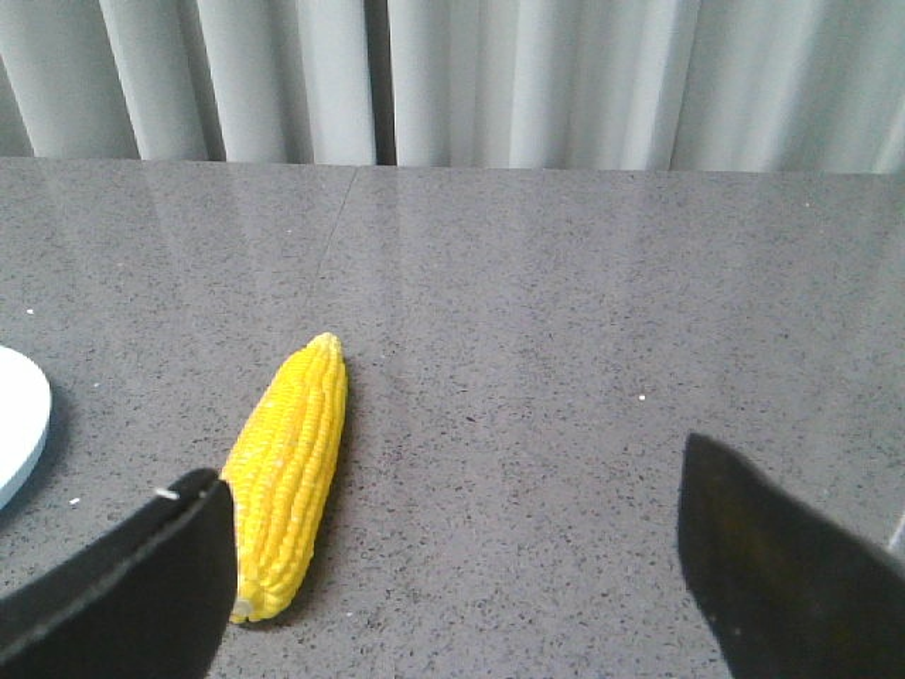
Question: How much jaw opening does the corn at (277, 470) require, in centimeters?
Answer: I'd estimate 5 centimeters.

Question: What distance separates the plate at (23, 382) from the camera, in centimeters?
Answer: About 41 centimeters from the camera.

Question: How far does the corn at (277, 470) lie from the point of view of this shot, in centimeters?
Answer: It's 32 centimeters away.

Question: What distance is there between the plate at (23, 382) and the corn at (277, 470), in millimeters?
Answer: The distance is about 197 millimeters.

